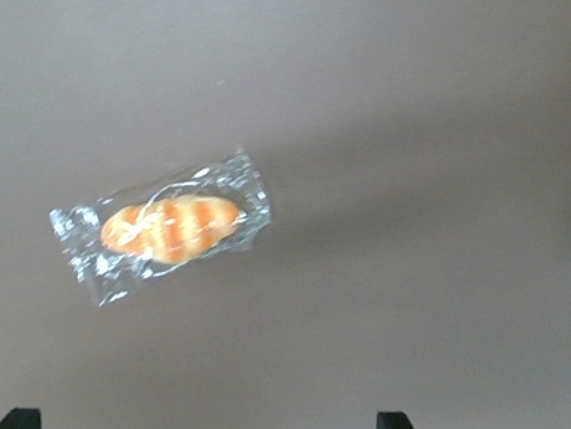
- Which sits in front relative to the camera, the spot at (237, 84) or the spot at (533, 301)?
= spot at (237, 84)
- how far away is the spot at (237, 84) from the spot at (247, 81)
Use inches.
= 0.4
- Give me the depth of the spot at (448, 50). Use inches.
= 20.8
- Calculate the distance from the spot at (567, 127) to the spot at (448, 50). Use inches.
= 5.4
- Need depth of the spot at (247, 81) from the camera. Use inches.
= 20.6
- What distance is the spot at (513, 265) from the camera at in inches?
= 23.3
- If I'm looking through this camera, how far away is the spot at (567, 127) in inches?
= 21.9
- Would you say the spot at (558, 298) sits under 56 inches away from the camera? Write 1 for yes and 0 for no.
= 1
